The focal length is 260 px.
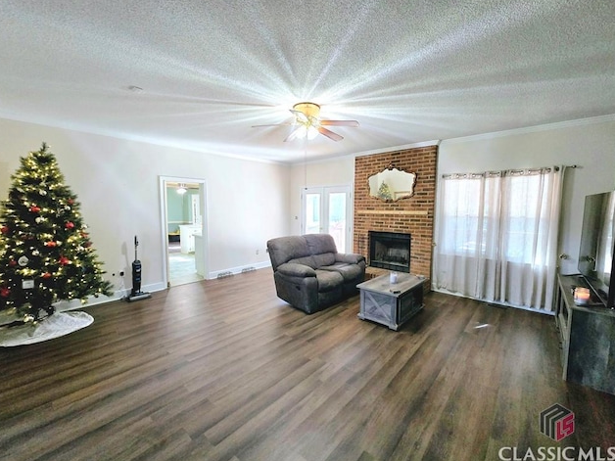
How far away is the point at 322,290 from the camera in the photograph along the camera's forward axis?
12.5ft

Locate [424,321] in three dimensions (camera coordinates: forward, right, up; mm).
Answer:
(3460, 1536, -1194)

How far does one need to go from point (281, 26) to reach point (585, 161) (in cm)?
414

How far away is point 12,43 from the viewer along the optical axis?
70.2 inches

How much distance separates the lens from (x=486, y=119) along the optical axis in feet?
11.1

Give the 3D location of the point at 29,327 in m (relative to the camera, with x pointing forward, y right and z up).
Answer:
(3.09, -3.27, -1.14)

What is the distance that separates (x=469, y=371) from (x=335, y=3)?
304 cm

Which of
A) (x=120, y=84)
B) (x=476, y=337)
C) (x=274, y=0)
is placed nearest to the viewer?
(x=274, y=0)

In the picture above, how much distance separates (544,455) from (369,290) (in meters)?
1.99

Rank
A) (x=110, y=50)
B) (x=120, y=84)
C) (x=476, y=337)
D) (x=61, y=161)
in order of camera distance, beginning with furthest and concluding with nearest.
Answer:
1. (x=61, y=161)
2. (x=476, y=337)
3. (x=120, y=84)
4. (x=110, y=50)

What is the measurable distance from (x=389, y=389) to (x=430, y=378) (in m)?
0.43

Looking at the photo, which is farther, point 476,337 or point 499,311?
point 499,311

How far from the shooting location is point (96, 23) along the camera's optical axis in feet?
5.26

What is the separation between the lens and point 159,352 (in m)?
2.71

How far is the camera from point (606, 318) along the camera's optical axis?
2171mm

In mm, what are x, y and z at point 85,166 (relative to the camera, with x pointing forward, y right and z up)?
(3868, -3277, 942)

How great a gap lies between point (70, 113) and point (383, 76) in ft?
11.8

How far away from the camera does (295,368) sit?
2.46 meters

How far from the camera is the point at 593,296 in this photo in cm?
255

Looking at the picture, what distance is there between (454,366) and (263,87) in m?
3.18

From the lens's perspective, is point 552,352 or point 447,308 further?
point 447,308

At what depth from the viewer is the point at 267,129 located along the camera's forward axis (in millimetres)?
3828

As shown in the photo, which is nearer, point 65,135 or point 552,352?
point 552,352
